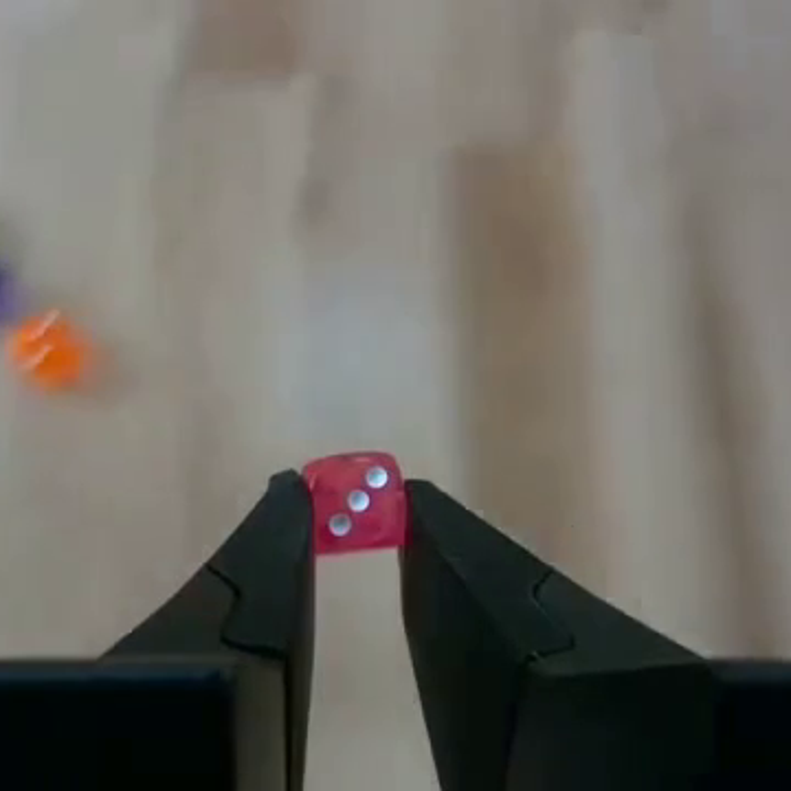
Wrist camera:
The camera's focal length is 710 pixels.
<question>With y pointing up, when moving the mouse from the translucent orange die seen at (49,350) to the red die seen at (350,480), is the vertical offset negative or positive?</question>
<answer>negative</answer>
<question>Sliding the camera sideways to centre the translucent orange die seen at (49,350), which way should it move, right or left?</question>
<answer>left</answer>
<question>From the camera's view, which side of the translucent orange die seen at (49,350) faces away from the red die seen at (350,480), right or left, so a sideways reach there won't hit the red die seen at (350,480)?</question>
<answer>left</answer>
